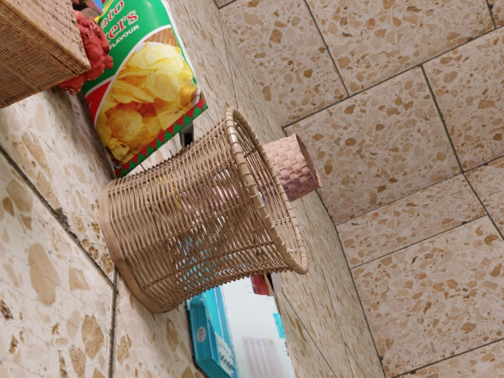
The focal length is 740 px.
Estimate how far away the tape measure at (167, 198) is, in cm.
116.3
